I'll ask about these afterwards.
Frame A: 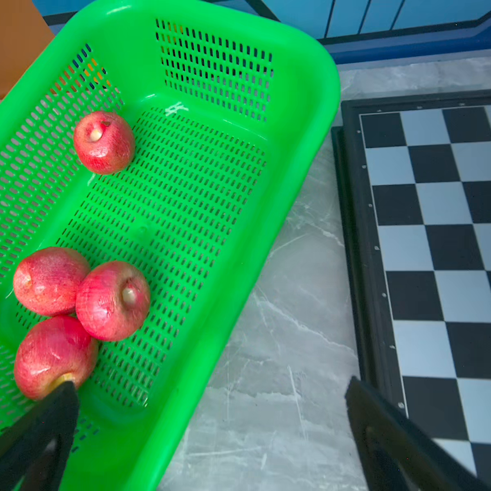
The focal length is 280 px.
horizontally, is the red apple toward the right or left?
left
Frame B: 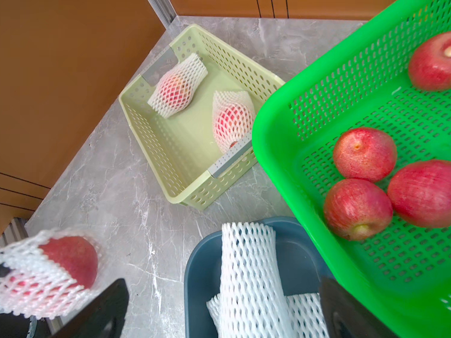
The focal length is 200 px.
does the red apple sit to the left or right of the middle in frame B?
right
